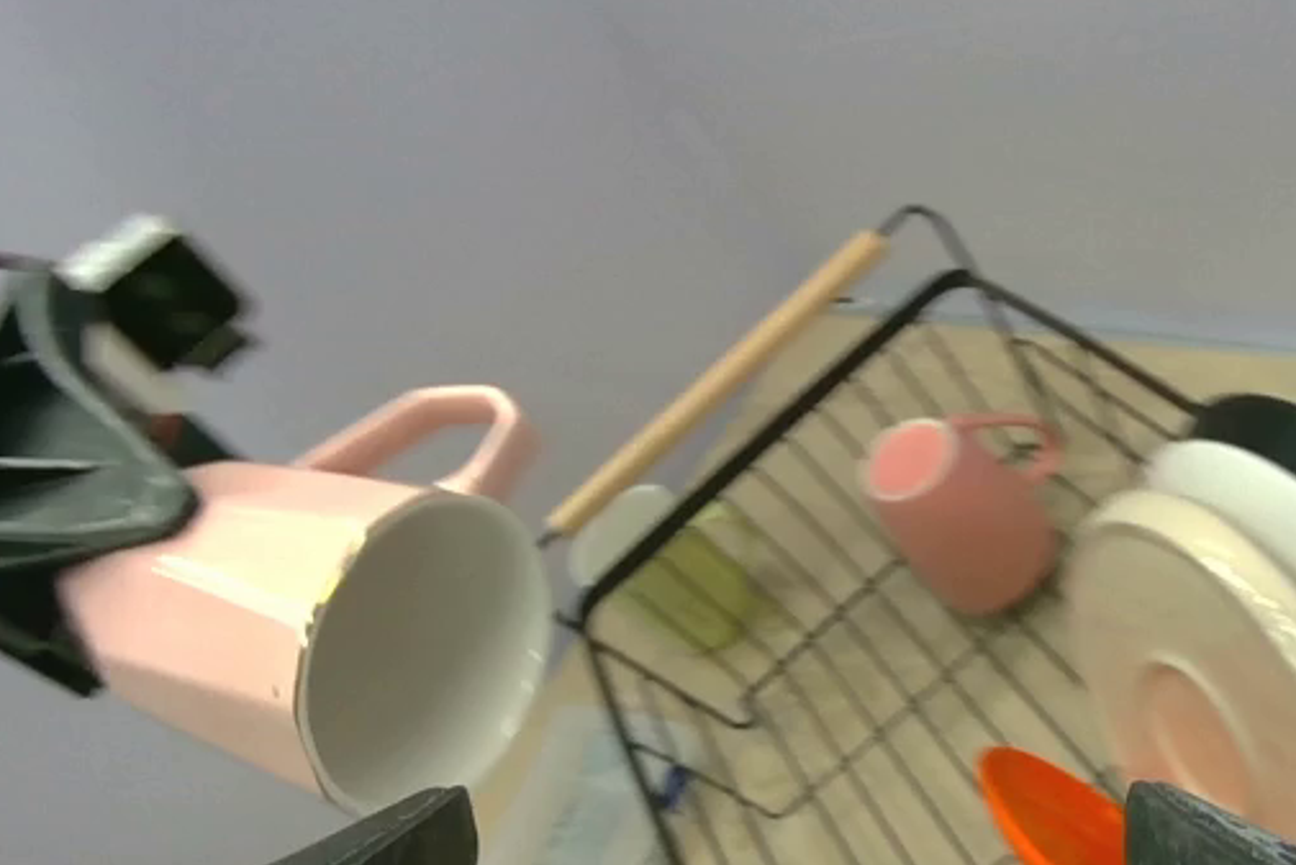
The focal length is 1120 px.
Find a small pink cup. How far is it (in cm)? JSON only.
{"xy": [958, 506], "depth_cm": 60.1}
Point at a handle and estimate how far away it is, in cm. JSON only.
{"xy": [858, 255], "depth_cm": 63.1}
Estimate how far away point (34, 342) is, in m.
0.310
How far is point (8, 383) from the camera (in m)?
0.308
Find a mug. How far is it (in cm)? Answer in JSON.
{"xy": [322, 627], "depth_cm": 24.6}
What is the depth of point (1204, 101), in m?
0.575
